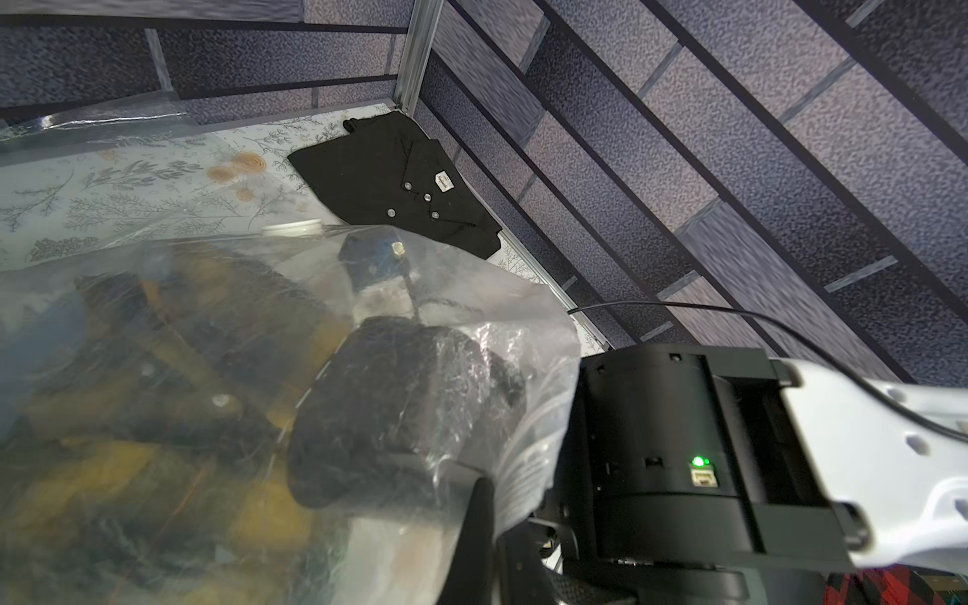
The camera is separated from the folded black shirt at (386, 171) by 55.7 centimetres.
